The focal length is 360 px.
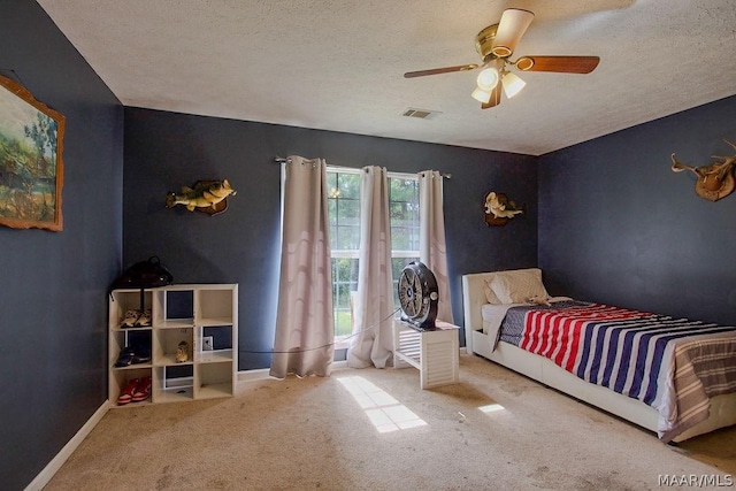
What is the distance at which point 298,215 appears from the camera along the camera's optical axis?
3.35 m

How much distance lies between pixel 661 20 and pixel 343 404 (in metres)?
3.05

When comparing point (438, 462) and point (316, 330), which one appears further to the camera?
point (316, 330)

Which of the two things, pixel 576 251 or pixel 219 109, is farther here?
pixel 576 251

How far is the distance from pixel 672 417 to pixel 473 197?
268 centimetres

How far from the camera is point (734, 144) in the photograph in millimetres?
2748

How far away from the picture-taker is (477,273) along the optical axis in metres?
4.17

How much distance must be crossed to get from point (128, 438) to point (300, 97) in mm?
2617

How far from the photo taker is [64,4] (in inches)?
68.8

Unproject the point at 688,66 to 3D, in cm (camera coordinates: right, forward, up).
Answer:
(207, 231, 116)

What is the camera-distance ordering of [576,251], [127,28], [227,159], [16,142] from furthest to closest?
[576,251], [227,159], [127,28], [16,142]

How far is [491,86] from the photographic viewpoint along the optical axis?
6.26ft

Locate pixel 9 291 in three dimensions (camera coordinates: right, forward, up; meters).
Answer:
(-1.54, 1.54, -0.20)

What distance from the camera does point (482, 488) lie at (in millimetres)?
1795

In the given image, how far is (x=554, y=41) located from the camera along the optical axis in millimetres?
2033

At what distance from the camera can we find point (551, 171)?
14.4ft

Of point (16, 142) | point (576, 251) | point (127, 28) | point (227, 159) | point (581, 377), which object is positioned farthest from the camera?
point (576, 251)

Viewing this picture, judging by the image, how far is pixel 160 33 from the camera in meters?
1.99

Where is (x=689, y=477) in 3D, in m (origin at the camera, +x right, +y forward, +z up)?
(1.68, 1.87, -1.21)

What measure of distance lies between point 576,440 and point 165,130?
386 centimetres

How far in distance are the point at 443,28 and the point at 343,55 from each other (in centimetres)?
63

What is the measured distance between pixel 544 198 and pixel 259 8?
3904mm
